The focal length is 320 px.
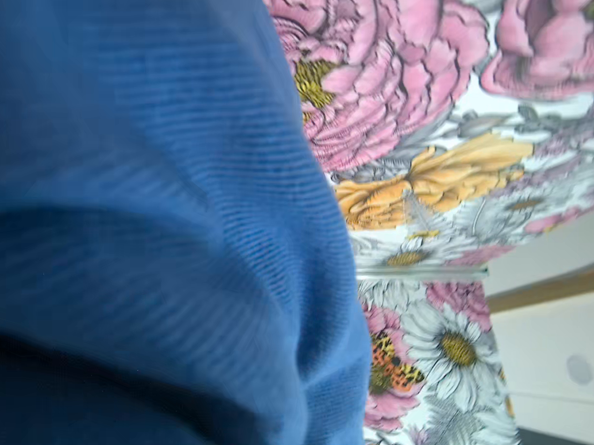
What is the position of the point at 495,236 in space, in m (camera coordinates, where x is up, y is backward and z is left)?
(-0.033, -0.935, -0.476)

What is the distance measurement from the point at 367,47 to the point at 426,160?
0.832 feet

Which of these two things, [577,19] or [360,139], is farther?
[360,139]

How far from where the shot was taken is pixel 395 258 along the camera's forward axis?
1.04 metres

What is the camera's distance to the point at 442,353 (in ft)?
3.77

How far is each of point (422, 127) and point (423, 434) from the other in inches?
35.96

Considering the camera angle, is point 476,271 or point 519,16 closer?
point 519,16

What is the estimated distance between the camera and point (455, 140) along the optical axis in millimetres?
511

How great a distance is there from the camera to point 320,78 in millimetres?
364

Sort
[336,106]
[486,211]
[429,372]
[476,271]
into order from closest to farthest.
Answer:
[336,106] → [486,211] → [429,372] → [476,271]

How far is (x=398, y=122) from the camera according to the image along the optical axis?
45.3 cm

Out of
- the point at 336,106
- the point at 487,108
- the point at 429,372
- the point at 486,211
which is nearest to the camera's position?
the point at 336,106

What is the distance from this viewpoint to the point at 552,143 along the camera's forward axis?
21.71 inches

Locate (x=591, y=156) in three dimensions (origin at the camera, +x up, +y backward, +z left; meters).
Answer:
(0.093, -0.606, -0.433)

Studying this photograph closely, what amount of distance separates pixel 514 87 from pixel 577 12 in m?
0.08

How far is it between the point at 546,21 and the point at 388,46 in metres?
0.13

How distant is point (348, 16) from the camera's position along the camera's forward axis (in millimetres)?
306

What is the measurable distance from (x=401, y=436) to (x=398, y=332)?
277 mm

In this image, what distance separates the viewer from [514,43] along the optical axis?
1.207ft

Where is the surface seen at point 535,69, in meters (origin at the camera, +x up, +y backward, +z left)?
(0.150, -0.406, -0.242)

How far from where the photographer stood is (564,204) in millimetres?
779

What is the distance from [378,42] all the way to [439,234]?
623 millimetres

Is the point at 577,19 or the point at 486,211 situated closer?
the point at 577,19
